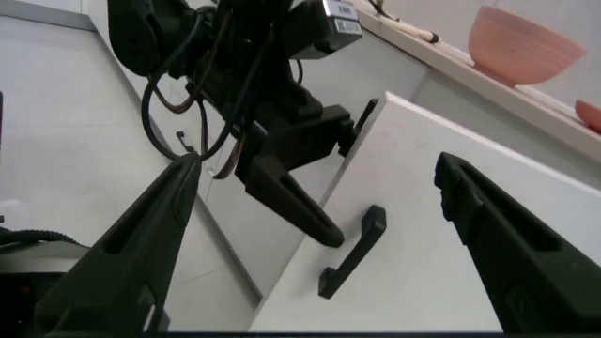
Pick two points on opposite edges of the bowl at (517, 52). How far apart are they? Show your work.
Real span: about 12.7 cm
Endpoints: (470, 32), (561, 71)
Span in the image = sqrt((561 - 470)^2 + (71 - 32)^2) = 99 px
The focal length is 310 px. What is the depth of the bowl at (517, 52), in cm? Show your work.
Distance = focal length * real span / span in the image = 310 * 12.7 / 99 = 39.8 cm
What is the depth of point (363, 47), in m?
0.488
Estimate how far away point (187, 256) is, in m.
0.915
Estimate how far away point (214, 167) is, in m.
0.896
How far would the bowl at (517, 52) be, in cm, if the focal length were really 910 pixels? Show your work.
Distance = focal length * real span / span in the image = 910 * 12.7 / 99 = 116.7 cm
